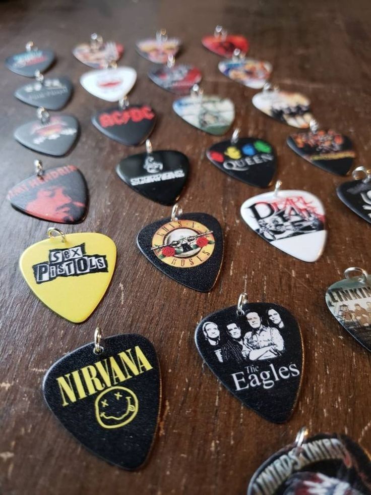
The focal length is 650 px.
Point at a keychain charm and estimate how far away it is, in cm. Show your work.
Pixel: (255, 355)
Edge pixels: (225, 309), (291, 414)
Apparent span = sqrt((291 - 225)^2 + (414 - 309)^2) = 124 px
Actual span: about 2.8 cm
Depth = focal length * actual span / apparent span = 650 * 2.8 / 124 = 14.7 cm
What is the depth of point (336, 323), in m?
0.15
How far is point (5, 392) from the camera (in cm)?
14.0
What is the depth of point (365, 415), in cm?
13.9
